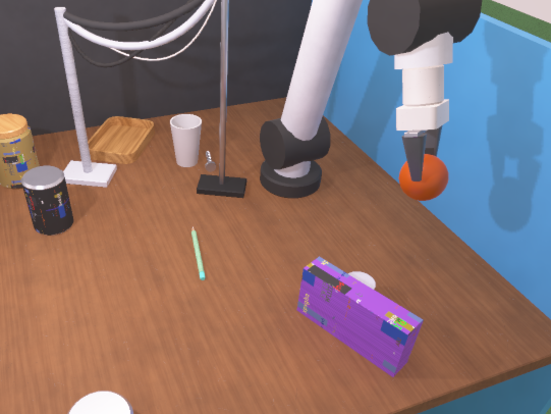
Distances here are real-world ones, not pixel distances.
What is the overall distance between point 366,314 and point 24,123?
0.74 meters

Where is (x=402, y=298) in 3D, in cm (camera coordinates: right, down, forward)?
(21.0, 15.2, 89.3)

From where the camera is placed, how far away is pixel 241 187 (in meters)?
1.09

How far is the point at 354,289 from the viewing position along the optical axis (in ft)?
2.52

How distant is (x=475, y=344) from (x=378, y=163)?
513 millimetres

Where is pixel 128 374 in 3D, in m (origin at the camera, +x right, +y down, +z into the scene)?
(-0.207, 0.237, 0.722)

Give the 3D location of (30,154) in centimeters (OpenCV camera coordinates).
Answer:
(-49.4, -10.6, 103.5)

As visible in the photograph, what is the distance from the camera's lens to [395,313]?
735mm

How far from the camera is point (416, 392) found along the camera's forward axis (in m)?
0.75

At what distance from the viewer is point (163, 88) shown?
1313 millimetres

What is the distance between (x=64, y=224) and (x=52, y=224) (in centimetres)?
2.3

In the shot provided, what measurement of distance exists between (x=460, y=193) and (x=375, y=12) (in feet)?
1.35

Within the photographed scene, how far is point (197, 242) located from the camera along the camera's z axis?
95.3 centimetres

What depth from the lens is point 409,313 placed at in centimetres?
73.8

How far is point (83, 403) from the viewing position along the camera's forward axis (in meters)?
0.64

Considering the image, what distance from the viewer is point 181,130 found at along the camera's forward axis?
110.4 cm

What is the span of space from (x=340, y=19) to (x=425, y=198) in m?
0.31
